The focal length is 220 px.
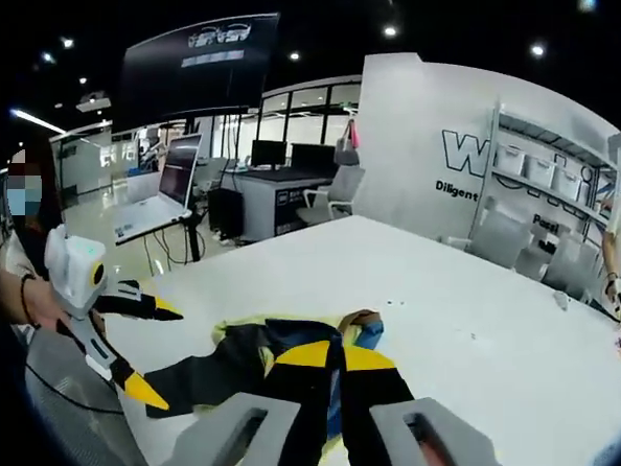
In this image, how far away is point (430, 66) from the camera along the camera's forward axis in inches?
71.42

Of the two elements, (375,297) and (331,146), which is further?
(331,146)

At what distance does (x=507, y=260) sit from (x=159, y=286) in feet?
6.556

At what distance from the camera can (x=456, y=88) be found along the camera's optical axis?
172.7 cm

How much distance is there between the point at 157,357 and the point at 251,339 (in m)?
0.187

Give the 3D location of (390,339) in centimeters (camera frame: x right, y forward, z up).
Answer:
(15.3, 37.5, -20.7)

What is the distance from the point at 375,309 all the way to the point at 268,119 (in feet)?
16.788

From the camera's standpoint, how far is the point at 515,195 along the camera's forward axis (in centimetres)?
160.1

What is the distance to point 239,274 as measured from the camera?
55.9 centimetres

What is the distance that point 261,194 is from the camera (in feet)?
7.563

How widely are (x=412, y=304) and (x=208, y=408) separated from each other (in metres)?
0.485

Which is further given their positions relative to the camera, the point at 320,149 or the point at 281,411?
the point at 320,149

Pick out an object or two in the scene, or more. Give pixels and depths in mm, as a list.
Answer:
- laptop [162,195]: 713 mm

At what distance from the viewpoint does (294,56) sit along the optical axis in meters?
2.506

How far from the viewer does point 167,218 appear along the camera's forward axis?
551 millimetres

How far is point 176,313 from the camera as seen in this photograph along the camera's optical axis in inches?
9.89

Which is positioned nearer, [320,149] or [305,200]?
[305,200]

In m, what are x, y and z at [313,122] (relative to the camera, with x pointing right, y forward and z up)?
(0.012, 3.810, 2.085)
